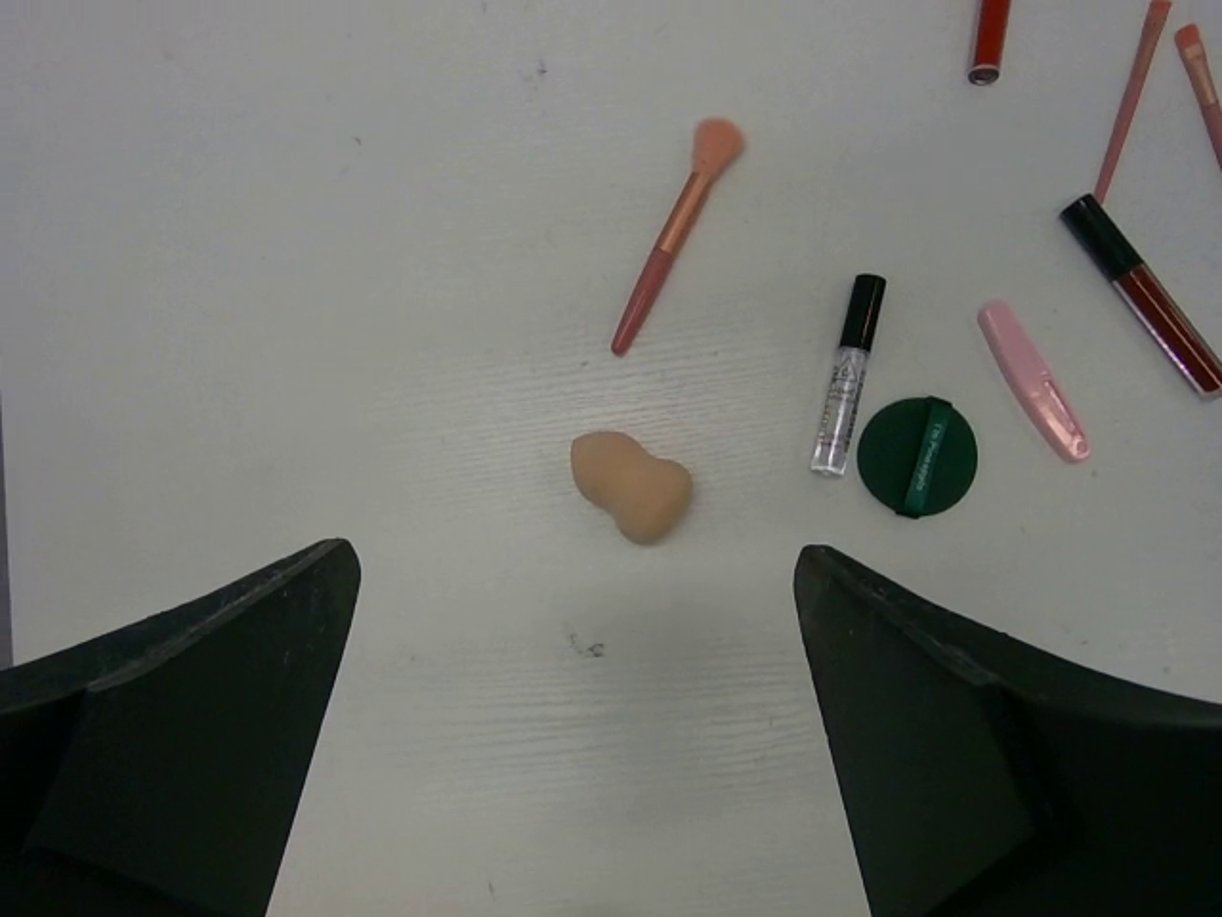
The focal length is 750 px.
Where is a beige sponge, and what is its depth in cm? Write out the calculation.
Location: (632, 486)
Opposite edges: (587, 434), (677, 525)
Span in the image = sqrt((677 - 587)**2 + (525 - 434)**2) = 128 px
Physical span ~ 5.4 cm
Distance from the camera = focal length * physical span / span in the image = 750 * 5.4 / 128 = 31.6 cm
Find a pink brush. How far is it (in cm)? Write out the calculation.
Location: (673, 239)
Opposite edges: (613, 353), (729, 120)
Span in the image = sqrt((729 - 613)**2 + (353 - 120)**2) = 260 px
Physical span ~ 11.9 cm
Distance from the camera = focal length * physical span / span in the image = 750 * 11.9 / 260 = 34.3 cm
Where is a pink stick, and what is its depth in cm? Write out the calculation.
Location: (1033, 379)
Opposite edges: (985, 306), (1081, 460)
Span in the image = sqrt((1081 - 985)**2 + (460 - 306)**2) = 181 px
Physical span ~ 7.8 cm
Distance from the camera = focal length * physical span / span in the image = 750 * 7.8 / 181 = 32.3 cm
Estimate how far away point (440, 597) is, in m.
0.343
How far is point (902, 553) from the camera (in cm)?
32.6
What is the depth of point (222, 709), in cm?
9.8
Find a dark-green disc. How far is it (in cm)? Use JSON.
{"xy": [917, 455], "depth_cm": 32.0}
